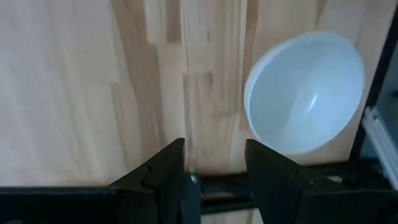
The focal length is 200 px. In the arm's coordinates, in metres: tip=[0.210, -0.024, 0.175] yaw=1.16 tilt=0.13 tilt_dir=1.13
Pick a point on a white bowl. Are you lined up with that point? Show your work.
White bowl: at (305, 93)
Where the gripper would land: (189, 81)
Error right in the picture ≈ 0.177 m
Error up in the picture ≈ -0.023 m
Picture right, in the arm's axes = (cos(yaw), sin(yaw)) = (cos(1.16), sin(1.16)) = (0.399, 0.917)
Picture up, in the arm's axes = (-sin(yaw), cos(yaw)) = (-0.917, 0.399)
Move = error right × picture right + error up × picture up = 0.177 × (0.399, 0.917) + (-0.023) × (-0.917, 0.399) = (0.092, 0.153) m
Goal = tip + move = (0.210, -0.024) + (0.092, 0.153) = (0.302, 0.129) m
Distance to move = √(0.092² + 0.153²) = 0.179 m
Lined up (within 0.02 m)? 0.179 ≥ 0.02, so no
